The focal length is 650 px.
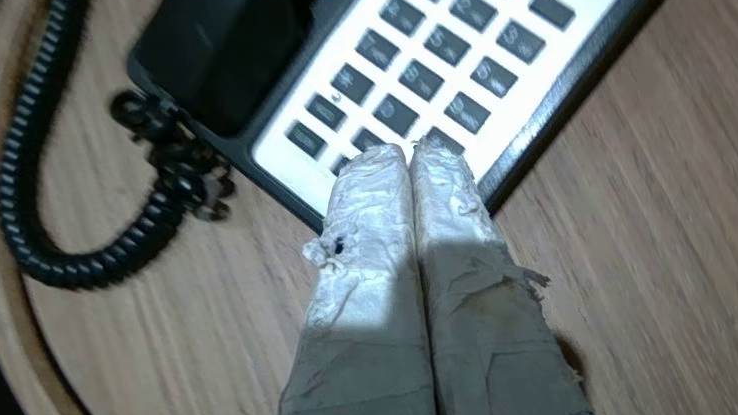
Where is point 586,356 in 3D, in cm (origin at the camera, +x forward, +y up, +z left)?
(24.8, -5.7, -8.2)

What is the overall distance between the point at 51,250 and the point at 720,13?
29.2 centimetres

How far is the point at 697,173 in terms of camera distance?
25.2 centimetres

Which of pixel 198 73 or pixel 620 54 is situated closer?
pixel 198 73

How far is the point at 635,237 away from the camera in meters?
0.252

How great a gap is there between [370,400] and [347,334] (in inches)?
0.43

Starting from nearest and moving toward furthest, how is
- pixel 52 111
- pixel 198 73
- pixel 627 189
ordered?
pixel 198 73
pixel 627 189
pixel 52 111

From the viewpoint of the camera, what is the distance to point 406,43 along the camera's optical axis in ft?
0.763

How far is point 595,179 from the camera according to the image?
0.844 ft

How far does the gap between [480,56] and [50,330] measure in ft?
0.695

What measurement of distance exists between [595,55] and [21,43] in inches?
10.03

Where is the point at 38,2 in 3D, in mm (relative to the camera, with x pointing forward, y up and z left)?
(303, 98, 158)

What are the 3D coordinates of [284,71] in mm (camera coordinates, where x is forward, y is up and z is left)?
(242, 51, 32)

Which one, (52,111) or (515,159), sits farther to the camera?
(52,111)

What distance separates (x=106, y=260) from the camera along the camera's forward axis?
263mm

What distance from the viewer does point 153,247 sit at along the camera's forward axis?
268 millimetres

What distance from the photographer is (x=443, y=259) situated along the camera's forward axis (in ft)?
0.316

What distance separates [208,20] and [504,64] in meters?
0.102

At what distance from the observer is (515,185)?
0.847 feet

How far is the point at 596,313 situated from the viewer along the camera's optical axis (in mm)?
250

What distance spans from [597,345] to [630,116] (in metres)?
0.091

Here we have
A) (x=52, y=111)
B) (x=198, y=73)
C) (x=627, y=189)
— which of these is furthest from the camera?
(x=52, y=111)

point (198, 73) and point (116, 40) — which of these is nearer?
point (198, 73)
